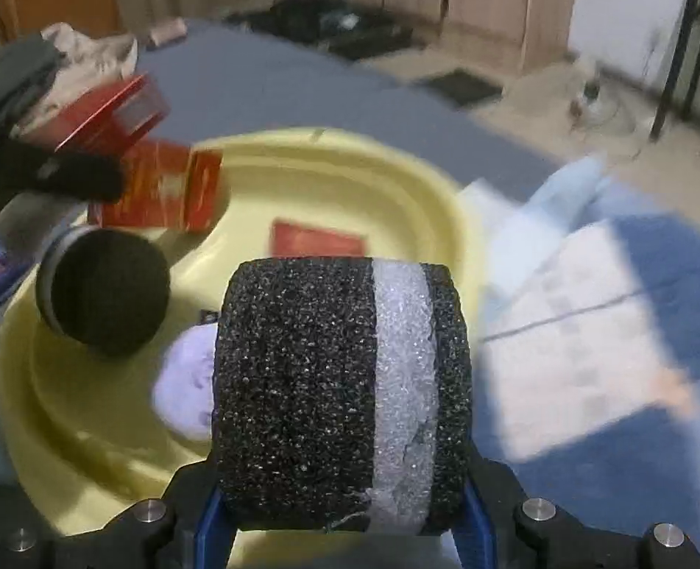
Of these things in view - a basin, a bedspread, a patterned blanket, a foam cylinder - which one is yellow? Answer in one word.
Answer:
Basin
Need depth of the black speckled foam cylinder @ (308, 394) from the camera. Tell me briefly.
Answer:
Roughly 87 mm from the viewpoint.
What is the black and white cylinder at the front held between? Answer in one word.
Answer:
Jaws
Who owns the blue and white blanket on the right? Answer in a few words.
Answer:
Can't tell from the photo
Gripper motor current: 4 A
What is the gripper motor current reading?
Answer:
The gripper motor current reads 4 A.
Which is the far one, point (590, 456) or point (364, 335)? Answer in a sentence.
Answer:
Point (590, 456) is the more distant one.
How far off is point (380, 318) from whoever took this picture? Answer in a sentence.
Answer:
Point (380, 318) sits about 95 mm away.
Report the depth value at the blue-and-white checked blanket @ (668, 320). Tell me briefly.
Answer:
Roughly 268 mm.
